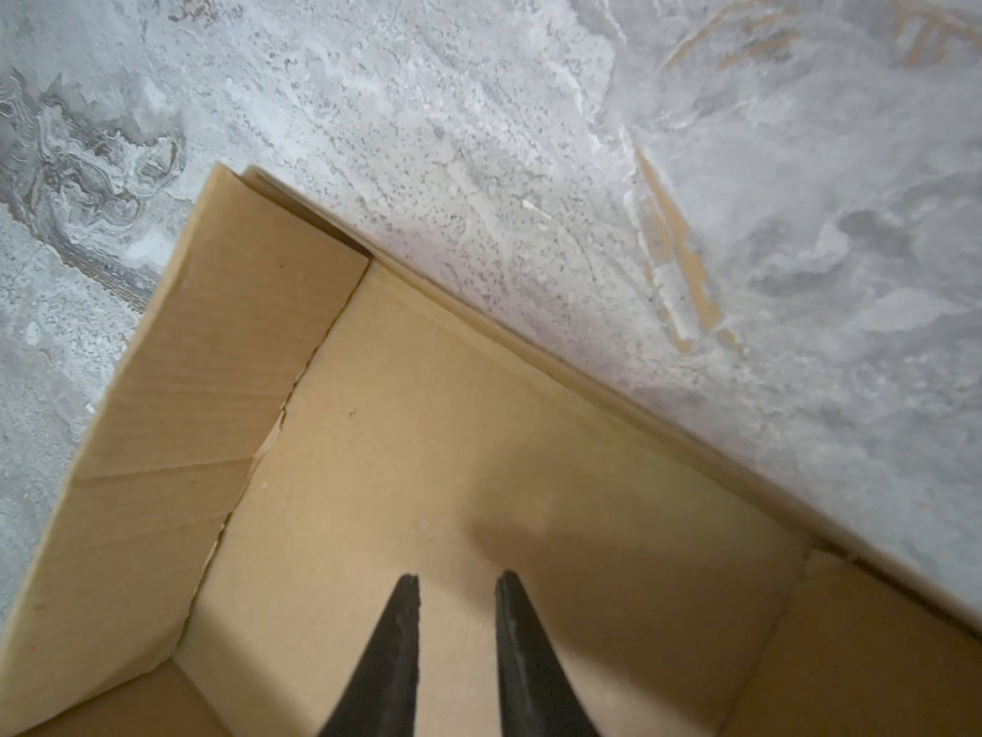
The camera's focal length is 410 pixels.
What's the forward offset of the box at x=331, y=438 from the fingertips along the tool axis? around 0.042 m
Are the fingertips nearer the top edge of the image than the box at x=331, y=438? no
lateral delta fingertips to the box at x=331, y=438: 0.041 m to the left
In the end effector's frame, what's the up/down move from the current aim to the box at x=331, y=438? 0.011 m up
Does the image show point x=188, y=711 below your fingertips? yes
